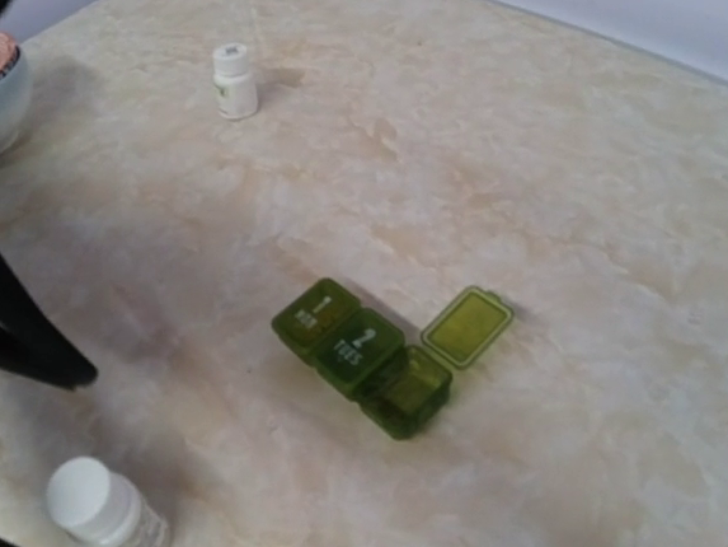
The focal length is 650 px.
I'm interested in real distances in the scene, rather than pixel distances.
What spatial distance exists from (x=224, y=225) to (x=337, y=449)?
0.171m

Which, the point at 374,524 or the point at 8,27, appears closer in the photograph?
the point at 374,524

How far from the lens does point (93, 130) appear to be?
492mm

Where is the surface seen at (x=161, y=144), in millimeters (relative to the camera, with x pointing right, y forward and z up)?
(-150, 466, 96)

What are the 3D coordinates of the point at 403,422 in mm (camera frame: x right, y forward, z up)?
(17, 280, -65)

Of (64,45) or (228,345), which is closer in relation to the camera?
(228,345)

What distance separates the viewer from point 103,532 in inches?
8.88

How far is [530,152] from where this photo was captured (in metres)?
0.414

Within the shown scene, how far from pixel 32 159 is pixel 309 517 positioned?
1.221ft

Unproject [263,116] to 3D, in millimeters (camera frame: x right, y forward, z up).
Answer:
(-74, 472, 117)

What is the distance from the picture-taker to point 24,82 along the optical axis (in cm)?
46.8

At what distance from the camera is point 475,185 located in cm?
39.8

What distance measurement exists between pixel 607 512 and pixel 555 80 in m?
0.323

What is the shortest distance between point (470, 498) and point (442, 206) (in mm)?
181

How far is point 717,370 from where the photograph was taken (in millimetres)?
295

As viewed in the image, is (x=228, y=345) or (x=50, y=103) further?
(x=50, y=103)

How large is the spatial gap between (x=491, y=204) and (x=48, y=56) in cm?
48.1

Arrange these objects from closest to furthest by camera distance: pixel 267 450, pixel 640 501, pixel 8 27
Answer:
1. pixel 640 501
2. pixel 267 450
3. pixel 8 27

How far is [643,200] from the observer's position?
375 millimetres

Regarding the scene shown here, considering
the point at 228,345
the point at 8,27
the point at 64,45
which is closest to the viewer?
the point at 228,345

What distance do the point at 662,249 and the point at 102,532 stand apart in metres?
0.315

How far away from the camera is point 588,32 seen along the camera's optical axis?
1.696 ft

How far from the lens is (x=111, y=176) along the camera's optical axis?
0.448 meters
